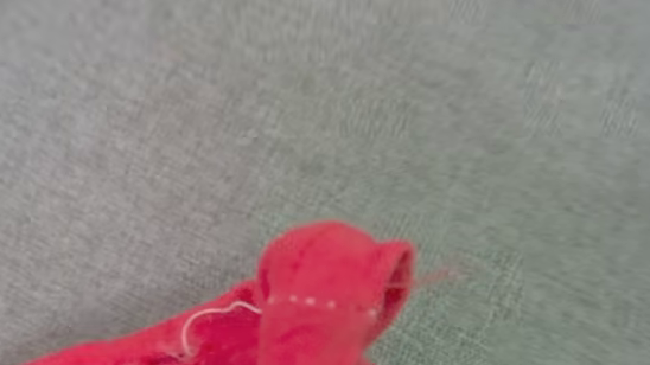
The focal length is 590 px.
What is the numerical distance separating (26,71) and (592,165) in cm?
13.5

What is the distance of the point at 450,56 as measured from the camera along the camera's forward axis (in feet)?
0.474

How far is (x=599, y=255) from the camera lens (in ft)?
0.448

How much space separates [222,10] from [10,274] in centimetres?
8.0

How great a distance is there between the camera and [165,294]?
131mm

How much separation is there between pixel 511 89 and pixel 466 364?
65 millimetres

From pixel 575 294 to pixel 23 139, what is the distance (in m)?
0.134

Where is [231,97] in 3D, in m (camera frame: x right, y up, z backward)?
(-0.022, 0.020, -0.140)

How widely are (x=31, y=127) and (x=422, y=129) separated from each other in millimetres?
92

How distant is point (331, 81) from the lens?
142 mm

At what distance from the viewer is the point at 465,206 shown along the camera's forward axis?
137 millimetres

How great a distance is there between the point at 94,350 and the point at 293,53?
0.083m

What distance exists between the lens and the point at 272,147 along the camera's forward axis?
0.454 ft

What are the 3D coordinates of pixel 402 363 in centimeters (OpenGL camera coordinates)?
(1.8, -4.1, -13.1)

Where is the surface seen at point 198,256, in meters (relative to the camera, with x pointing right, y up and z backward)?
(-0.029, -0.017, -0.133)

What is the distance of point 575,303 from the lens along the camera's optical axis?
134mm

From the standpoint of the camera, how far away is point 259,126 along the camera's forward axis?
0.139 m

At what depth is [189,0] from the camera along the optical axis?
0.145 meters
